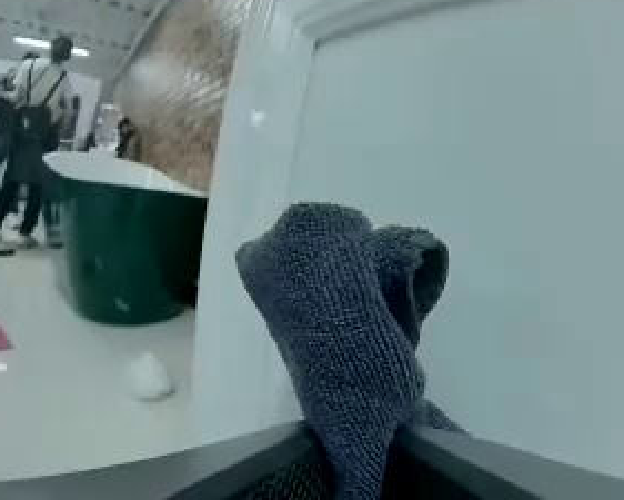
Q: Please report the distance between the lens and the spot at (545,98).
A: 8.4 cm
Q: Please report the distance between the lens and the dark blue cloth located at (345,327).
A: 8.2 cm
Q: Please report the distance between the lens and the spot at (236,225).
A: 22.8 cm
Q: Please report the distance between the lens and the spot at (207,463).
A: 7.2 cm
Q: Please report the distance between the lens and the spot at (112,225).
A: 107.8 cm
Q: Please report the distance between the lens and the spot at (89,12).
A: 339.5 cm
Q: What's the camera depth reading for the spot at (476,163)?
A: 10.3 cm
